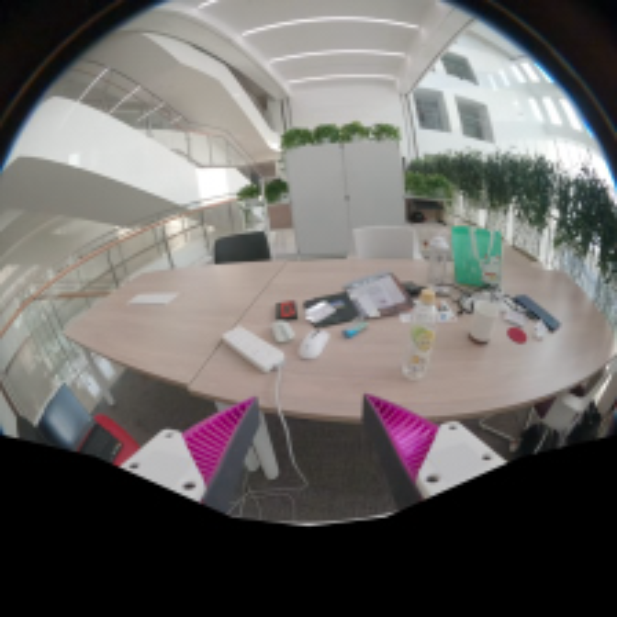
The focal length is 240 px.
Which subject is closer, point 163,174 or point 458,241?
point 458,241

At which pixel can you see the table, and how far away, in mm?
[194, 345], 764 mm

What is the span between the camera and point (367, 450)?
1.12 m

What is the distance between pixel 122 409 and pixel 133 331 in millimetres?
1078

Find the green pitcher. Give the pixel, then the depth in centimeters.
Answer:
[475,260], 84.7 centimeters

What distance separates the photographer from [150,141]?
7.770 feet

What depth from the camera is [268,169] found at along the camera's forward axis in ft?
21.98

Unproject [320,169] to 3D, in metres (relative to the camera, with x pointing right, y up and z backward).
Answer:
(0.164, 1.866, -2.887)

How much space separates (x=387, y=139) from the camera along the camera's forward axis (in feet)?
8.60

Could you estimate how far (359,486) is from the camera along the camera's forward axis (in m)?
0.93

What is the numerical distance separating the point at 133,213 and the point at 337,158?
10.020 feet

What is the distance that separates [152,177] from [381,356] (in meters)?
3.88

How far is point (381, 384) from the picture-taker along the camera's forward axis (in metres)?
0.54

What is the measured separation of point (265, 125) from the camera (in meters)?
5.88

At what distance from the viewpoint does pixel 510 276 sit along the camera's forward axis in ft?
3.11

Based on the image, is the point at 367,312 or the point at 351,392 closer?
the point at 351,392

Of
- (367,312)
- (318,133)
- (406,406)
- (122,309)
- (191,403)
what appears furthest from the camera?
(318,133)

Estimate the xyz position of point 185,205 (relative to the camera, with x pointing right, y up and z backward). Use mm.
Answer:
(-2144, 1781, -3542)

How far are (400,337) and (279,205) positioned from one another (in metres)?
3.15
